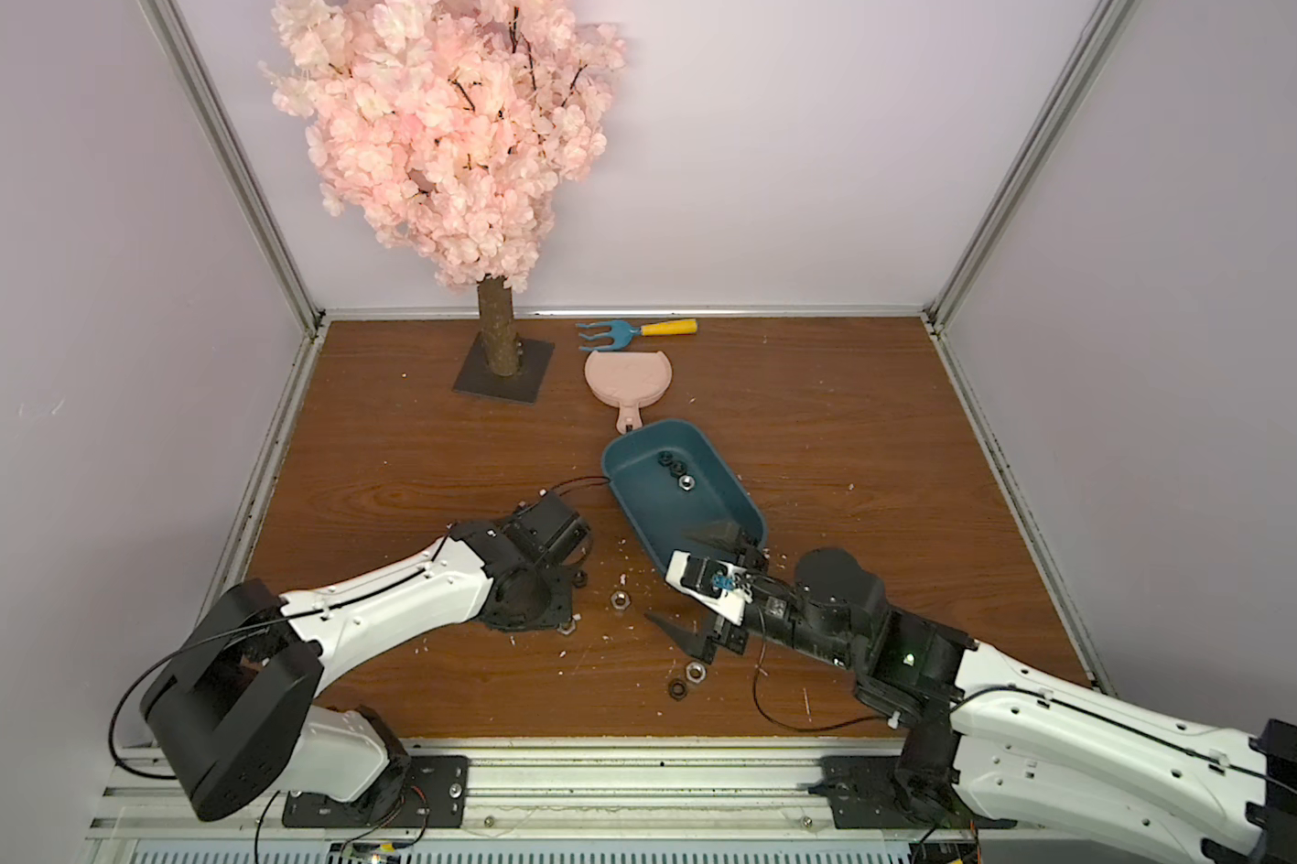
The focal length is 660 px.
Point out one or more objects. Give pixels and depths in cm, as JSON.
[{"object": "teal plastic storage box", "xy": [661, 476], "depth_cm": 101.3}, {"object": "pink toy dustpan", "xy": [631, 382], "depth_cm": 112.8}, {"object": "pink artificial blossom tree", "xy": [446, 78], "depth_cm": 65.5}, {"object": "blue yellow toy rake", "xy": [621, 333], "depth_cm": 120.4}]
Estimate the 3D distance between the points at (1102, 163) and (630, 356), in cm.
75.9
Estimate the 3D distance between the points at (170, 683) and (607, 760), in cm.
51.4
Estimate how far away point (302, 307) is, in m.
1.226
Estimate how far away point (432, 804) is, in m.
0.743
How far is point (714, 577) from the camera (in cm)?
59.4
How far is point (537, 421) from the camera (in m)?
1.087
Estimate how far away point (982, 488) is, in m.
1.010
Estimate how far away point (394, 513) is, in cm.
98.6
